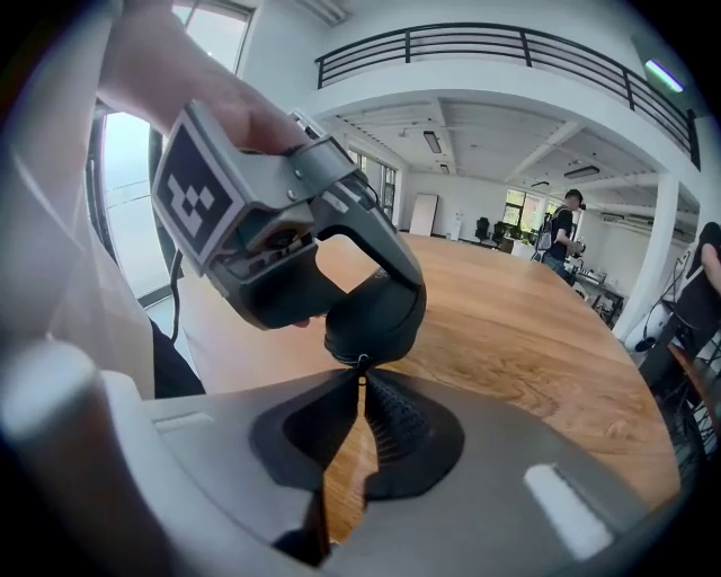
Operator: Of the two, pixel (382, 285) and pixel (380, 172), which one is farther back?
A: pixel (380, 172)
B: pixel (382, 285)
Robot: A
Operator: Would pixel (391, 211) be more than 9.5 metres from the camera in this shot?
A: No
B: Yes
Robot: A
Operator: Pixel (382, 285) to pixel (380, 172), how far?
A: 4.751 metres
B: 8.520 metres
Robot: A
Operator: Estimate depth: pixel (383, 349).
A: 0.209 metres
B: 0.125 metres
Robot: B
